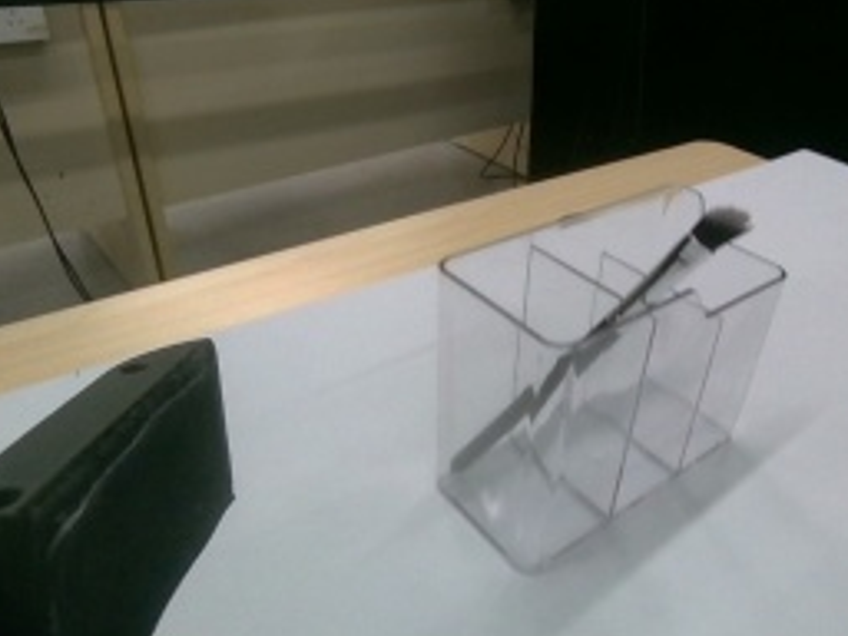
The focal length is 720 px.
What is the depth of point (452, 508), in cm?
27.8
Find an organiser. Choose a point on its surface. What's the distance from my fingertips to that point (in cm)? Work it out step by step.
Where the fingertips would meet: at (542, 369), depth: about 11.4 cm
Organiser: at (584, 412), depth: about 22.1 cm
Ahead = object depth - fingertip depth = 22.1 - 11.4 = 10.7 cm
Right of the fingertips: about 2.2 cm
Down from the fingertips: about 2.0 cm
Straight-line distance = sqrt(ahead^2 + right^2 + down^2) = sqrt(10.7^2 + 2.2^2 + 2.0^2) = 11.1 cm
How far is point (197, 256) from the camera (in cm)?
163.8
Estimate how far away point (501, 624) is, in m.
0.24
